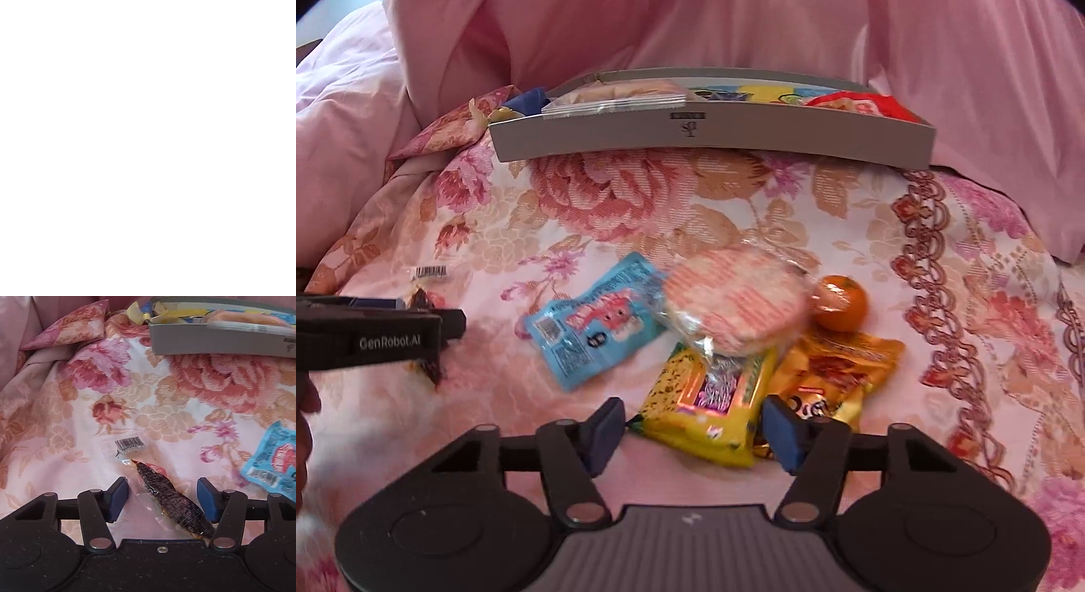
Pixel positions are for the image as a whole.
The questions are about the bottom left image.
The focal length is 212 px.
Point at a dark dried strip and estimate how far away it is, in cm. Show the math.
Position in the image: (174, 502)
Opposite edges: (162, 509), (178, 491)
Size in the image = √((178 - 162)² + (509 - 491)²) = 24 px
Real size ≈ 1.6 cm
Depth = focal length × real size / size in the image = 212 × 1.6 / 24 = 14.1 cm
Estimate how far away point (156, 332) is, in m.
0.194
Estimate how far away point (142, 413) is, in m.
0.231
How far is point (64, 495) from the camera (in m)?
0.154
